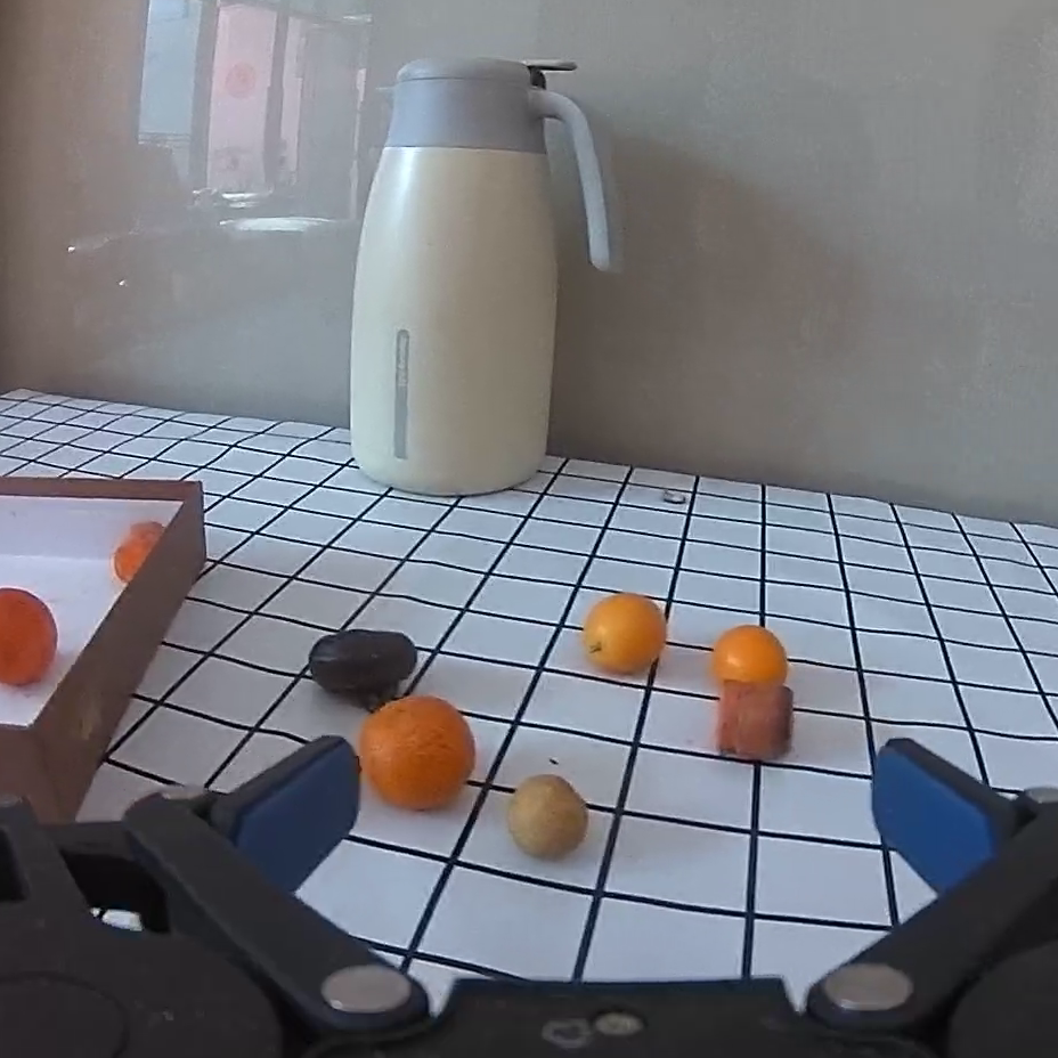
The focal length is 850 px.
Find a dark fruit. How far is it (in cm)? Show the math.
Position in the image: (365, 668)
Edge pixels: (316, 642), (406, 679)
Span in pixels = √((406 - 316)² + (679 - 642)²) = 97 px
True span ≈ 3.8 cm
Depth = focal length · true span / span in pixels = 850 · 3.8 / 97 = 33.3 cm
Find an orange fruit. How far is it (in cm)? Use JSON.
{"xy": [415, 746], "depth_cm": 26.0}
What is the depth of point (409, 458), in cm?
51.1
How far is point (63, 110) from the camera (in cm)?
59.1
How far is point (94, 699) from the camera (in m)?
0.260
